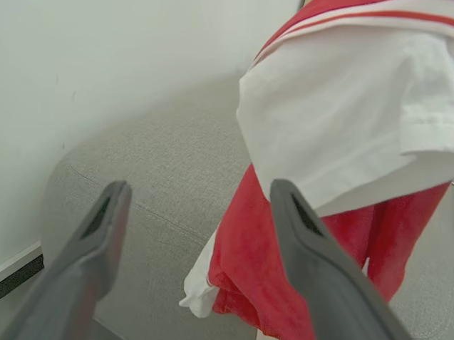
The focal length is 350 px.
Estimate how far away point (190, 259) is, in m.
0.401
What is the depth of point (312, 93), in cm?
18.5
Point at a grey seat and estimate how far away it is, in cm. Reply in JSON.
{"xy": [174, 150], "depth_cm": 53.3}
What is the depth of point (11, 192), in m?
0.597
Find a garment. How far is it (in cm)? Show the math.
Pixel: (364, 93)
Opposite edges: (238, 107), (449, 180)
Span in the image = sqrt((449 - 238)^2 + (180 - 107)^2) = 223 px
Physical span: about 11.3 cm
Depth = focal length * physical span / span in the image = 350 * 11.3 / 223 = 17.7 cm
